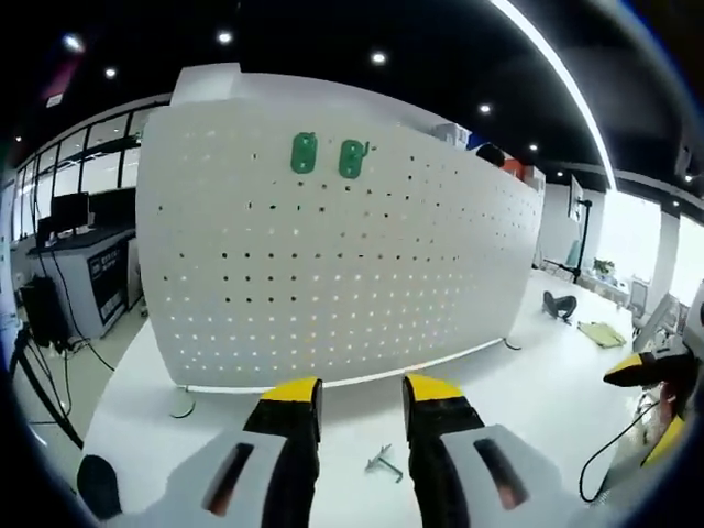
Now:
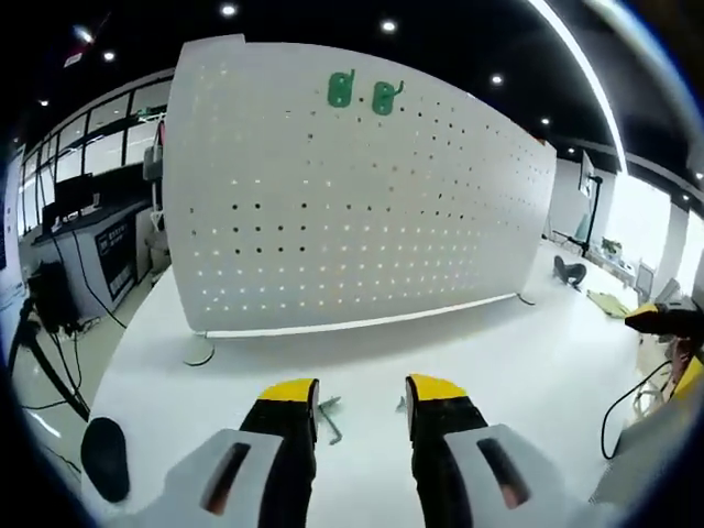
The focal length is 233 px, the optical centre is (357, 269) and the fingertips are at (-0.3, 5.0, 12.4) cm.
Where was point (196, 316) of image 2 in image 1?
[176, 370]
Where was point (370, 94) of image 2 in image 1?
[336, 155]
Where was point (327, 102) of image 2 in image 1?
[290, 168]
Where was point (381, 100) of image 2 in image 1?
[348, 161]
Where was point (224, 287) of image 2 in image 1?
[201, 348]
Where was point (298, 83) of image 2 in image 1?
[260, 146]
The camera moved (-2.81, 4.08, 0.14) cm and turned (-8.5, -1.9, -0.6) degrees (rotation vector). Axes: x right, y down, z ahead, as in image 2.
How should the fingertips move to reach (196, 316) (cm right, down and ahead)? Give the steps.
In image 1: (176, 370)
Lens distortion: too large to triangulate
Estimated depth ≈ 25.2 cm
Right of the camera ≈ -21.5 cm
Down from the camera ≈ 6.2 cm
Offset = (right, down, depth) - fingertips = (-21.5, 6.2, 25.2) - (-0.3, 5.0, 12.4) = (-21.2, 1.2, 12.8) cm
If I closed now, would that point be between the fingertips? no
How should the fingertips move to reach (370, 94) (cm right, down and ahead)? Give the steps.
In image 1: (336, 155)
Lens distortion: too large to triangulate
Estimated depth ≈ 20.7 cm
Right of the camera ≈ 1.4 cm
Down from the camera ≈ -19.7 cm
Offset = (right, down, depth) - fingertips = (1.4, -19.7, 20.7) - (-0.3, 5.0, 12.4) = (1.7, -24.7, 8.3) cm
If I closed now, would that point be between the fingertips? no
